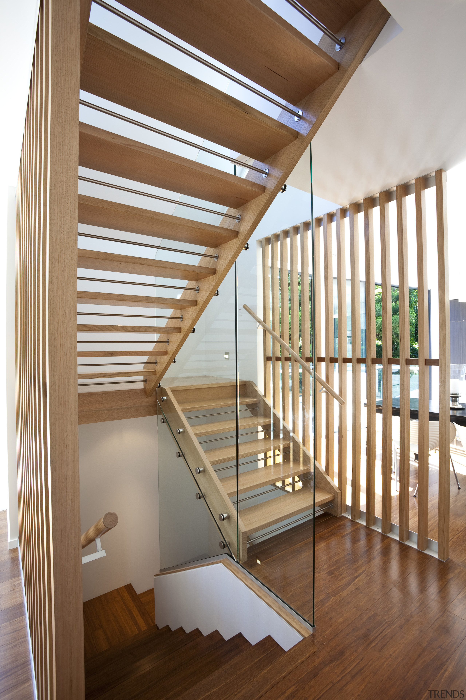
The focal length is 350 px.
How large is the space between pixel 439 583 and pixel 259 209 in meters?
2.64

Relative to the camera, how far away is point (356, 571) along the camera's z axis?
246 centimetres

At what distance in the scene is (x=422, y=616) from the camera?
2.04m

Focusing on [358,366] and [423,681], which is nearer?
[423,681]

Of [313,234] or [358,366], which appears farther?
[358,366]

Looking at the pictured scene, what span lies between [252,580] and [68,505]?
5.65 feet

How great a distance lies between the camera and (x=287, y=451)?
6.88 ft

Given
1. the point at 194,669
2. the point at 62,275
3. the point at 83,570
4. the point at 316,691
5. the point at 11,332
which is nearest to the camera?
the point at 62,275

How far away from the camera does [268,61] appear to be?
1.37 m

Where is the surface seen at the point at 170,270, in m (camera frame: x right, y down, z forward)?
(-0.40, -0.51, 2.24)

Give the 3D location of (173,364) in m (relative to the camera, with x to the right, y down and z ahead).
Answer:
(-0.53, 0.12, 3.08)

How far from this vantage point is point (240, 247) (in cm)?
210

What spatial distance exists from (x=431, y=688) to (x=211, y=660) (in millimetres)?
1247

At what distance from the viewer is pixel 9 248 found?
9.68 feet

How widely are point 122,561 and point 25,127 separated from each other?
13.1 ft

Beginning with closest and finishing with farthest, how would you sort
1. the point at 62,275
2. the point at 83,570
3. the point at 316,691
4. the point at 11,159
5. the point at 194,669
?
1. the point at 62,275
2. the point at 316,691
3. the point at 194,669
4. the point at 11,159
5. the point at 83,570

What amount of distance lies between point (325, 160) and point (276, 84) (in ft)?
3.34

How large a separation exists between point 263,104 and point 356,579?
3.10m

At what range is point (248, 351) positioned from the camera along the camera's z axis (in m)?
2.21

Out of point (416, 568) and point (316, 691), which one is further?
point (416, 568)

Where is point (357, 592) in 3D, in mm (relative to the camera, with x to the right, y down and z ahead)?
(804, 1559, 2252)

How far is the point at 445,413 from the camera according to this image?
2.60 m

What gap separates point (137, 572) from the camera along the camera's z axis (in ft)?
12.8
